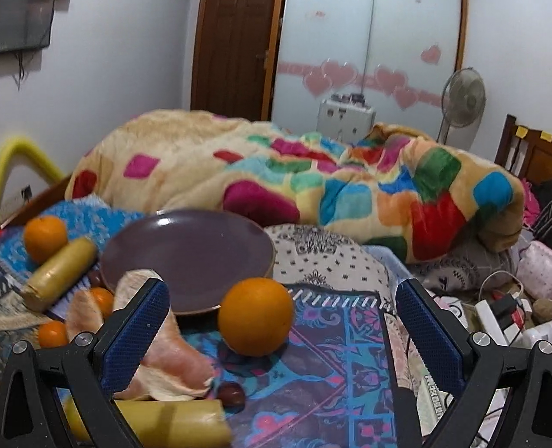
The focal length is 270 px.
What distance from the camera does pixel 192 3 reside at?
6.463 ft

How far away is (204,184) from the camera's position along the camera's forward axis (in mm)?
536

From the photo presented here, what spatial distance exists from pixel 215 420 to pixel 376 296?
0.666 ft

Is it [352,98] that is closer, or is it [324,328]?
[324,328]

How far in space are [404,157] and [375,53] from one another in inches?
57.20

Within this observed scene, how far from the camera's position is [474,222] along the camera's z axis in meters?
0.457

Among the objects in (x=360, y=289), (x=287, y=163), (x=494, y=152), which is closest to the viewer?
(x=360, y=289)

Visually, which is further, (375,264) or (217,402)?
(375,264)

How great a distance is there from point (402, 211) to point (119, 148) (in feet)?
2.507

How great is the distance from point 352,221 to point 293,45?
1.772 meters

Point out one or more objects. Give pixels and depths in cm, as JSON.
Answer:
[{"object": "fan", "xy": [464, 98], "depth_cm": 123.2}, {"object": "purple plate", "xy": [190, 259], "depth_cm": 29.0}, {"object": "dark small fruit", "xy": [231, 393], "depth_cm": 15.3}, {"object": "power strip", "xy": [491, 322], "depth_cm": 39.3}]

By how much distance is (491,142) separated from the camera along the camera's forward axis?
1243mm

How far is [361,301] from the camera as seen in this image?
0.255 metres

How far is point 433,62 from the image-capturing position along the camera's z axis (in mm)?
1548

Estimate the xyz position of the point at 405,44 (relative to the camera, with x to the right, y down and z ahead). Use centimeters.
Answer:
(98.4, -135.7, 152.7)

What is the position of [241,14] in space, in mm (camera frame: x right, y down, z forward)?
(-353, -2041, 2028)

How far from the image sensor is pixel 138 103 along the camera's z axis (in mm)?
1794

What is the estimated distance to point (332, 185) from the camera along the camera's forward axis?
23.45 inches
